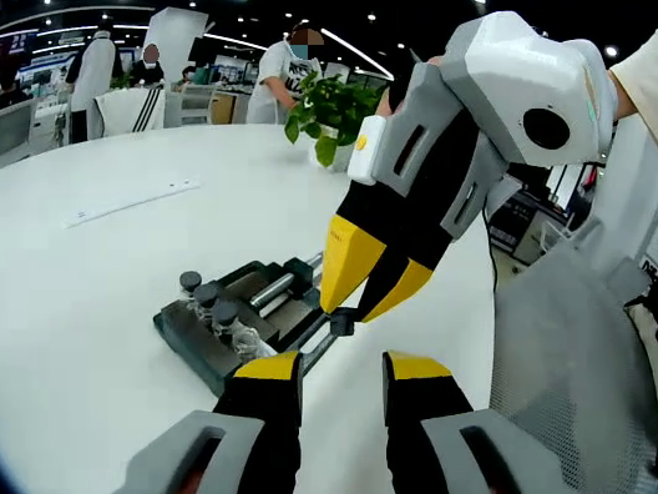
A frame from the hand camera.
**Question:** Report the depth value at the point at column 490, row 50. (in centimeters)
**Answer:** about 6.5 centimeters

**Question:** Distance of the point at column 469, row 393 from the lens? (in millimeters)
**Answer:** about 224 millimeters

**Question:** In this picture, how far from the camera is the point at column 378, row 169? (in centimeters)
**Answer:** about 10.8 centimeters

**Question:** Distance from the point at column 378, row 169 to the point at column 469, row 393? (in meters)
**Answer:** about 0.259 meters

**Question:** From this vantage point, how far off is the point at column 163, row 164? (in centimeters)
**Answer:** about 53.1 centimeters

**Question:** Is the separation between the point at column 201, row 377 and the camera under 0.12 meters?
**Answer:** no

